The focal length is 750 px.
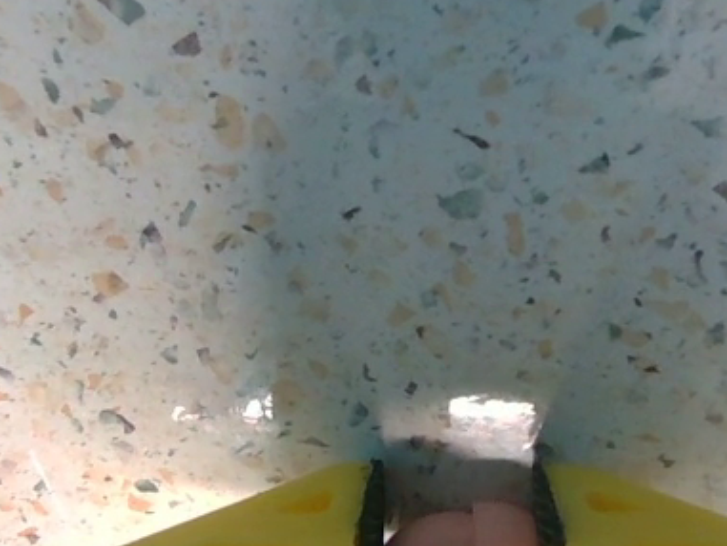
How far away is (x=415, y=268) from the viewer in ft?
0.272

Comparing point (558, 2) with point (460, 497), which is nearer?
point (558, 2)

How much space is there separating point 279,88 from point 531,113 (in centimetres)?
2.6

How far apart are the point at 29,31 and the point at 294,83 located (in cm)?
2.8

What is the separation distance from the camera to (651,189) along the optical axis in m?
0.074

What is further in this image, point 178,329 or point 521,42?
point 178,329

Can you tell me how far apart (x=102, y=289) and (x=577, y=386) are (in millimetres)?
57

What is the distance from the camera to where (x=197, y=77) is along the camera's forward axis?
0.078m

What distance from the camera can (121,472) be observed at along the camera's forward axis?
103 millimetres

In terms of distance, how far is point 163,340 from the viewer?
3.66 inches

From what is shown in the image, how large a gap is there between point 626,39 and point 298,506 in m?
0.058

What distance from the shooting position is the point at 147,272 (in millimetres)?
89

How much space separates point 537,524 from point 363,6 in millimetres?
61

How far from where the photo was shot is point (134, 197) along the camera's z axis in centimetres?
8.5

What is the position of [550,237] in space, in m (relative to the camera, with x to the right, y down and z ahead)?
(0.020, -0.004, 0.078)

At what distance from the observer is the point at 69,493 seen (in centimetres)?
10.7

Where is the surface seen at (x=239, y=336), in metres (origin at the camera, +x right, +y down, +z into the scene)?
(-0.014, 0.007, 0.091)

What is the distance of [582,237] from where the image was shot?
78mm

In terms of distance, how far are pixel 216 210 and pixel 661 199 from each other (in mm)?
48

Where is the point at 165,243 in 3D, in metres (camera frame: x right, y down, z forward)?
(-0.022, -0.003, 0.087)
